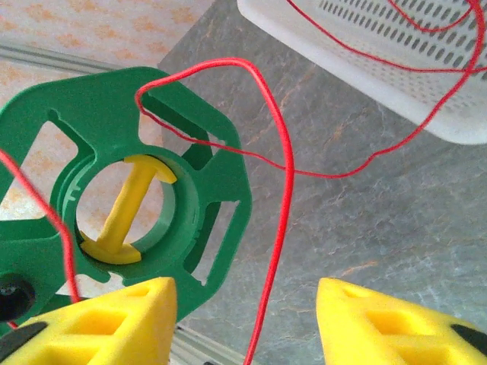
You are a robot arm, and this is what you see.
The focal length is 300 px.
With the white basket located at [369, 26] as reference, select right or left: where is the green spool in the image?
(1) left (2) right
1
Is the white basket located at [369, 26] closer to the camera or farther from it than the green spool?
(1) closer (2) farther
2
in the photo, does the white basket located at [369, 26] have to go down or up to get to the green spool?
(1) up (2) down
2
